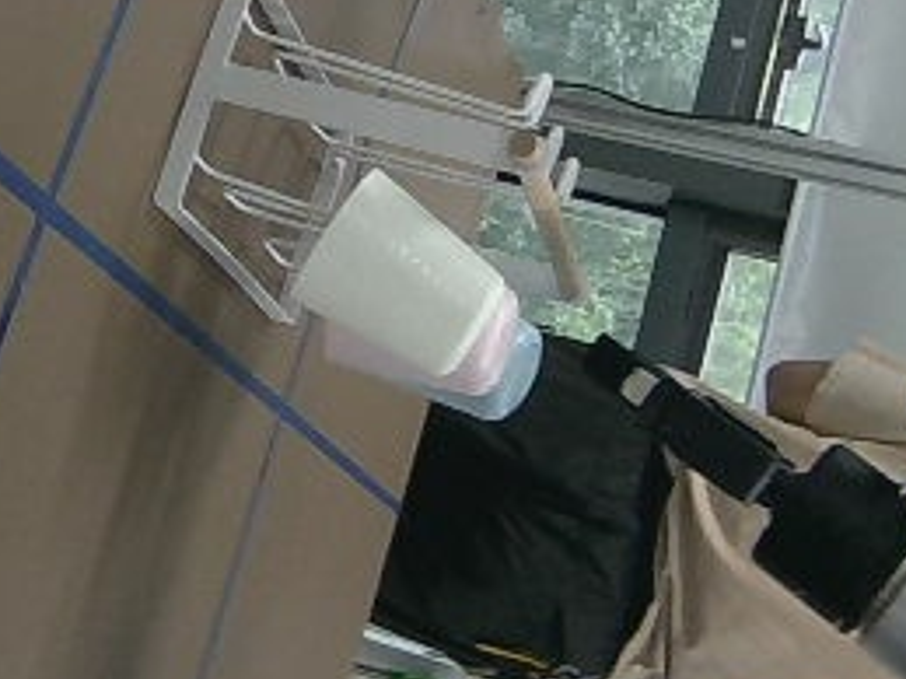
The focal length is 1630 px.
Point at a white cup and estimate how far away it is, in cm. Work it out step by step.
Position in the image: (393, 278)
Edges: (325, 226), (474, 337)
Apparent size = √((474 − 325)² + (337 − 226)²) = 186 px
Real size ≈ 8.5 cm
Depth = focal length × real size ÷ apparent size = 1630 × 8.5 ÷ 186 = 74.5 cm
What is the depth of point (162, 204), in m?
0.786
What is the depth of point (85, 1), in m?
0.676
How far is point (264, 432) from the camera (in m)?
1.006
